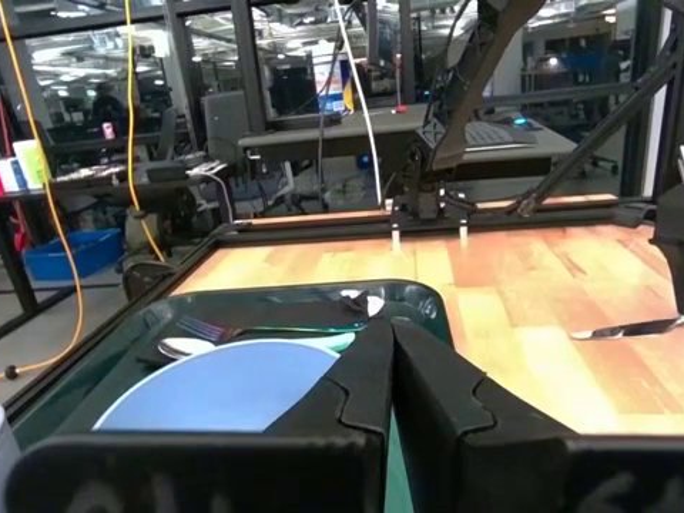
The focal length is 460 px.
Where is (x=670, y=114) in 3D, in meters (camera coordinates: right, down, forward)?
(0.489, -0.211, 0.674)

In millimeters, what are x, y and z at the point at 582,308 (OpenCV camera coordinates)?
(257, 56, 486)

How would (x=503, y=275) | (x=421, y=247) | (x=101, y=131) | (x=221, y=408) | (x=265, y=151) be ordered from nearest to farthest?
1. (x=221, y=408)
2. (x=503, y=275)
3. (x=421, y=247)
4. (x=265, y=151)
5. (x=101, y=131)

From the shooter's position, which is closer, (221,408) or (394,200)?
(221,408)

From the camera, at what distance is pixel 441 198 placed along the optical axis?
780mm

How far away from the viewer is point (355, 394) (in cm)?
6.9

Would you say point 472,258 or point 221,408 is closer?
point 221,408

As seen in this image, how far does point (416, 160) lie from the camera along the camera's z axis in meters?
0.75

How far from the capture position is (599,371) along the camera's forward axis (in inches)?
15.13

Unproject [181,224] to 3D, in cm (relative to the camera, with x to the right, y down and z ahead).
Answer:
(-132.7, -26.5, 384.3)

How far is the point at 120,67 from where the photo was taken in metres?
4.34

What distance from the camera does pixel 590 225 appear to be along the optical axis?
72.5 centimetres

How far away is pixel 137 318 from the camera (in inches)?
21.61

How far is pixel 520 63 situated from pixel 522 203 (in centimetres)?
359.0

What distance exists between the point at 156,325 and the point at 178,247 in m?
3.44

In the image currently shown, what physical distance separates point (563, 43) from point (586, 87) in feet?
1.34

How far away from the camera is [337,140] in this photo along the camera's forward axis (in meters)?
1.13

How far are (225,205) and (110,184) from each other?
22.48 inches

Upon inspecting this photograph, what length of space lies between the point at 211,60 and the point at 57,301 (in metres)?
2.25

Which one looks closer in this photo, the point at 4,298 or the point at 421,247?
the point at 421,247

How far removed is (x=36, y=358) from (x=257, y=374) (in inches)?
117.84

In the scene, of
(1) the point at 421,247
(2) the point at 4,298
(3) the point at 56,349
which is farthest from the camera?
(2) the point at 4,298

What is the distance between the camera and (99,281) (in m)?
3.63
